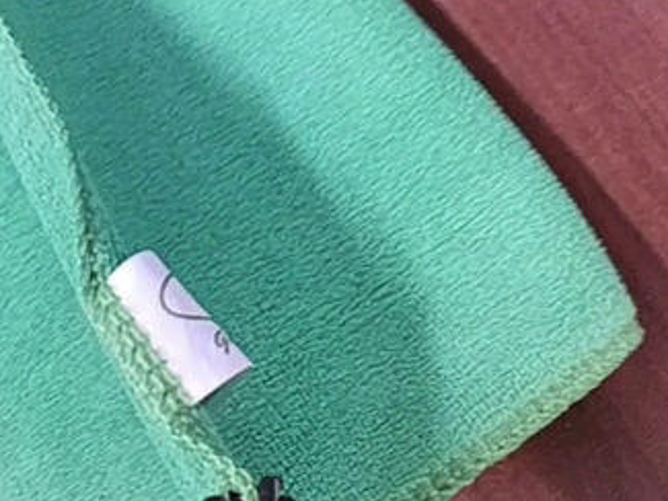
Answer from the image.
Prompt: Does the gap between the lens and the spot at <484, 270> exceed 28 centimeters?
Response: No.

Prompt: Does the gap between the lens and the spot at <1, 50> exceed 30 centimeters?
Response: No.

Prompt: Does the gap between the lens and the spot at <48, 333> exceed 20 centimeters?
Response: No.

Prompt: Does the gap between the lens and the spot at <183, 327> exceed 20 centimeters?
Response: No.

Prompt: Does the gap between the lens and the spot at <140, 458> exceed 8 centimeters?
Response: Yes.

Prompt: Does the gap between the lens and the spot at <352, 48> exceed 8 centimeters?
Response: Yes.

